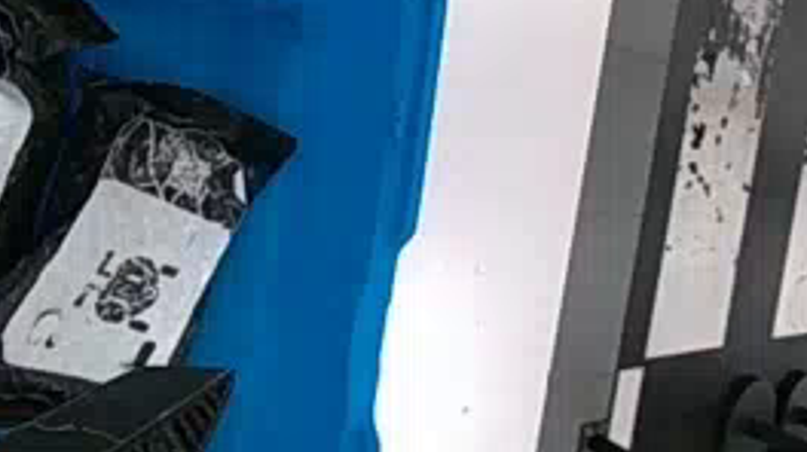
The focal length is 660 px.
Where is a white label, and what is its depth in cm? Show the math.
Pixel: (96, 325)
Opposite edges: (72, 375), (160, 200)
Apparent span = √((160 - 72)² + (375 - 200)²) = 196 px
Physical span ≈ 6.5 cm
Depth = focal length × physical span / apparent span = 660 × 6.5 / 196 = 21.9 cm
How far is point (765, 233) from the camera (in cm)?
215.8
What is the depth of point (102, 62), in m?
0.26
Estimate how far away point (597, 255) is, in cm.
163.7
